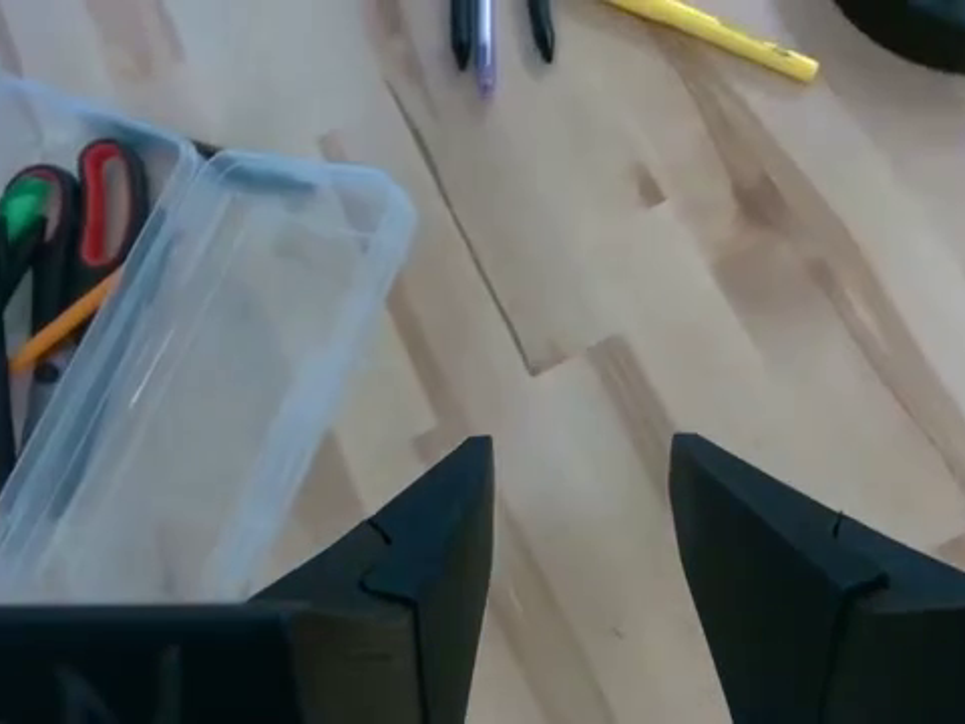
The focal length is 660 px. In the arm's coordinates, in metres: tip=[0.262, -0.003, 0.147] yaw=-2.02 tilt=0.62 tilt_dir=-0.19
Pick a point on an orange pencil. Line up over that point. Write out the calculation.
Orange pencil: at (69, 320)
Spot straight below the gripper: (632, 499)
Gap right in the picture ≈ -0.255 m
Gap up in the picture ≈ 0.082 m
Picture right, in the arm's axes = (cos(yaw), sin(yaw)) = (cos(-2.02), sin(-2.02)) = (-0.434, -0.901)
Picture up, in the arm's axes = (-sin(yaw), cos(yaw)) = (0.901, -0.434)
Move = gap right × picture right + gap up × picture up = -0.255 × (-0.434, -0.901) + 0.082 × (0.901, -0.434) = (0.185, 0.194) m
Target = tip + move = (0.262, -0.003) + (0.185, 0.194) = (0.447, 0.191) m
Distance to move = √(0.185² + 0.194²) = 0.268 m
Lined up already (within 0.02 m)? 0.268 ≥ 0.02, so no
